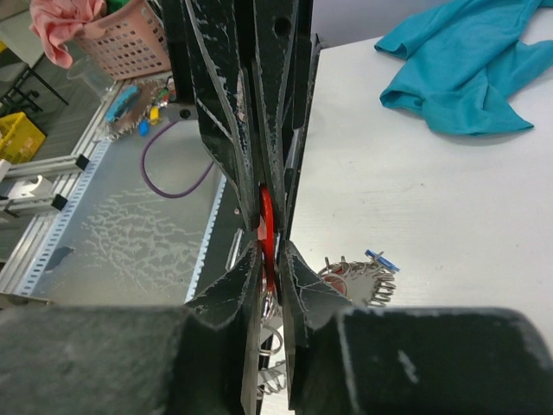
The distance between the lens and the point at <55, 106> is 113 inches.
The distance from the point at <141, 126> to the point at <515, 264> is 28 inches.
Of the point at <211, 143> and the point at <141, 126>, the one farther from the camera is the point at <141, 126>.
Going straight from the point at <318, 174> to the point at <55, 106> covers 125 inches.
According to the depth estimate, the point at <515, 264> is 14 inches from the camera.
